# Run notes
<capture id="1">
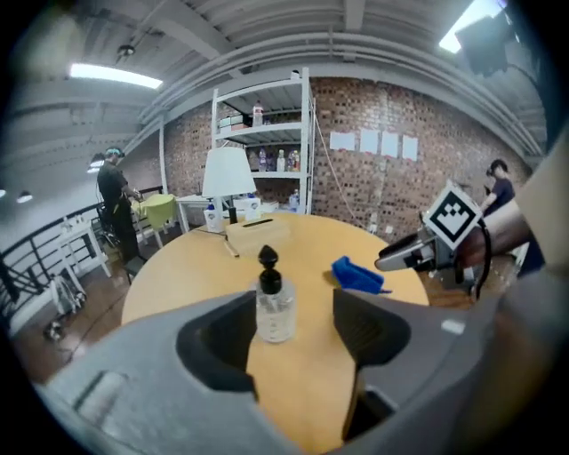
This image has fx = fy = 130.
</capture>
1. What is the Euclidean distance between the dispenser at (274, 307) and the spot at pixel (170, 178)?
Somewhere around 140.8 inches.
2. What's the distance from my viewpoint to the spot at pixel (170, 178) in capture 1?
Approximately 89.7 inches.
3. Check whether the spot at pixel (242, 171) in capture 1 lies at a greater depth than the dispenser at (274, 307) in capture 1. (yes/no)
Yes
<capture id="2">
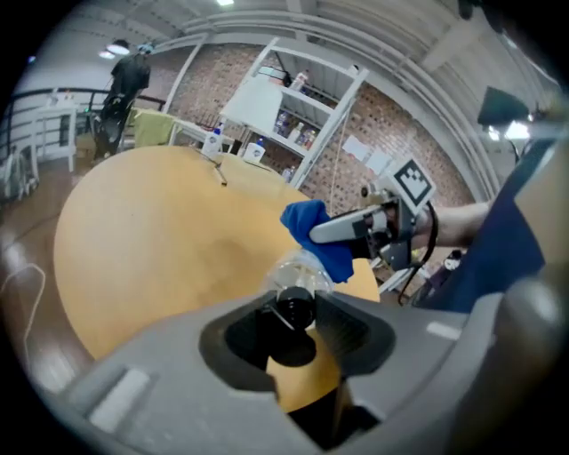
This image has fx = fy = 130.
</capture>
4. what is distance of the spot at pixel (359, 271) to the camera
The camera is 15.4 inches from the spot at pixel (359, 271).
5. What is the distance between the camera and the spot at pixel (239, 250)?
That's 8.9 inches.
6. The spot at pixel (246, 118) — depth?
14.0 inches.
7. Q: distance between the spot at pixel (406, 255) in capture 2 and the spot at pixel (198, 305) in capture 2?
Somewhere around 11.1 inches.
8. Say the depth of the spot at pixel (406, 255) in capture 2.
Approximately 6.3 inches.
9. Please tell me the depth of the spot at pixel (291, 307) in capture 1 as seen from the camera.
Close to 6.3 inches.
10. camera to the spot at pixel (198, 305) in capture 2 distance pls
The depth is 4.8 inches.
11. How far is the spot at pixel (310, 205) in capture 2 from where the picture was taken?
I'd say 7.1 inches.
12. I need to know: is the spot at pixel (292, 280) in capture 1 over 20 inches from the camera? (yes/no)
No
